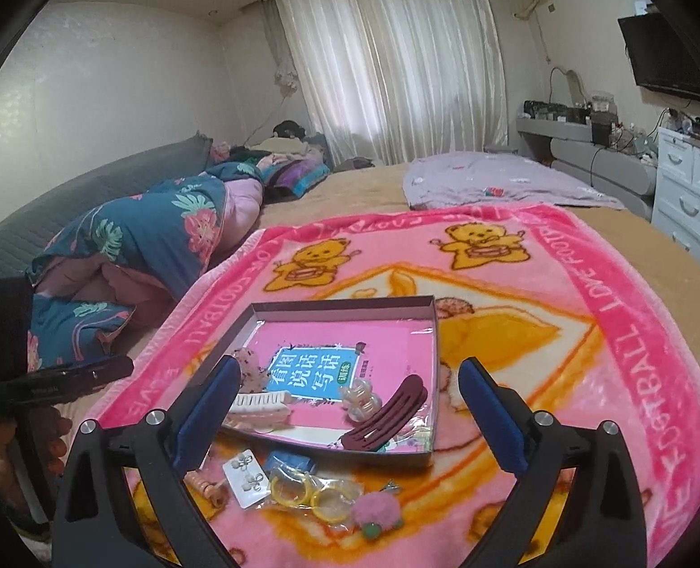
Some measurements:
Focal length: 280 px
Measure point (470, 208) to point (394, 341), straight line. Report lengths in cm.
Approx. 47.9 centimetres.
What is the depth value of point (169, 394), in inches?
Approx. 13.5 inches.
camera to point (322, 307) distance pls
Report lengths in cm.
Approx. 42.3 centimetres.
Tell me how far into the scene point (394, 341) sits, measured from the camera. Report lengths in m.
Approx. 0.359 metres.
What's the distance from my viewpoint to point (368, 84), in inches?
Approx. 84.0 inches.
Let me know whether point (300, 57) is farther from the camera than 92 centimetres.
Yes.
